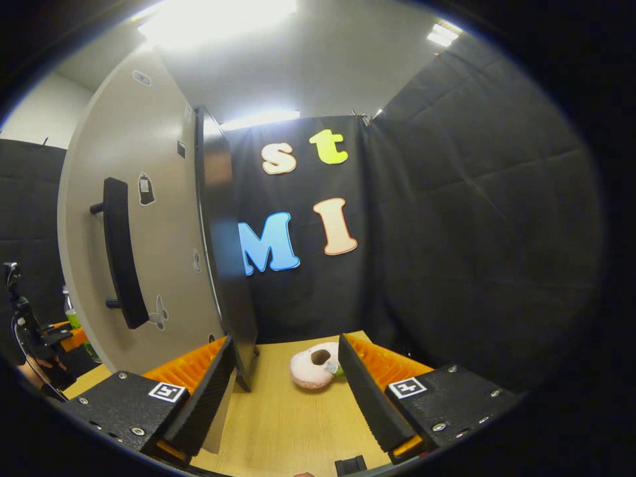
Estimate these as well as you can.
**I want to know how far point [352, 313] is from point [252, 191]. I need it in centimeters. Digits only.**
82

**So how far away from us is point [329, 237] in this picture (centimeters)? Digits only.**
97

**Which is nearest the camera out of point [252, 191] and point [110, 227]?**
point [110, 227]

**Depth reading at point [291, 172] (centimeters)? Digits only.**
102

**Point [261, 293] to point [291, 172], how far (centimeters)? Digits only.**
69

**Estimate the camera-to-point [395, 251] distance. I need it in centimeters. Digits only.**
91

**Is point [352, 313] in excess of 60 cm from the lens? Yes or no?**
yes

